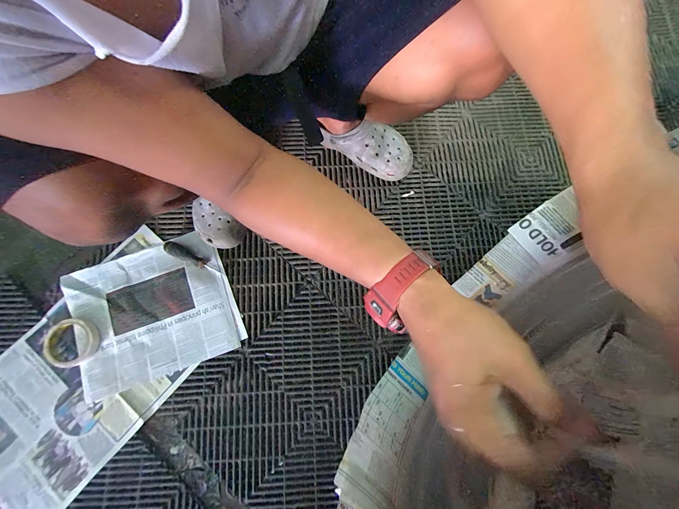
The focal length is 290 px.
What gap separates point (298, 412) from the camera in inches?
23.20

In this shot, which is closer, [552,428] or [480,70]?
[552,428]

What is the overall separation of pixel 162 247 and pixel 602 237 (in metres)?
0.727

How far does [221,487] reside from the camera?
0.560m

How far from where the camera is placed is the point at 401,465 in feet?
1.164

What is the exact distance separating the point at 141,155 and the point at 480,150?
76.0 centimetres

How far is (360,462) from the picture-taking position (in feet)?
1.072

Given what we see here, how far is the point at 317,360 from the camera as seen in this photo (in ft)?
2.009

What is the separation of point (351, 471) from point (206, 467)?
43.0 centimetres

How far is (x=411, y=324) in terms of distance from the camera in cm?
23.8

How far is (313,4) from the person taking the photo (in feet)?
1.078

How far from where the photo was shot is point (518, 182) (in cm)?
72.8

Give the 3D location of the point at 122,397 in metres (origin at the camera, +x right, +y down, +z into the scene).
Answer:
(-0.445, 0.293, 0.585)

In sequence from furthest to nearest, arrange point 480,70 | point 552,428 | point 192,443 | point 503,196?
1. point 503,196
2. point 192,443
3. point 480,70
4. point 552,428

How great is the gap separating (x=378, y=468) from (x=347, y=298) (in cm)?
34.8

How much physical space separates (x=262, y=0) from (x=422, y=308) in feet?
0.966

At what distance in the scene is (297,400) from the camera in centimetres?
59.6

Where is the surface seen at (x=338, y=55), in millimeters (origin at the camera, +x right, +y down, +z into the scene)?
(-1, -262, 377)

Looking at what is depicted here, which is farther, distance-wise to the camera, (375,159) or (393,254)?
(375,159)

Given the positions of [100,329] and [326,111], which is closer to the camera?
[326,111]

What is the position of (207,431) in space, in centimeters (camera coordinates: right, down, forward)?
(-26.7, 35.6, 57.6)

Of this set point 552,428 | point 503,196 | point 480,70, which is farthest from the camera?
point 503,196

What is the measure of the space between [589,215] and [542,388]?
0.122 metres
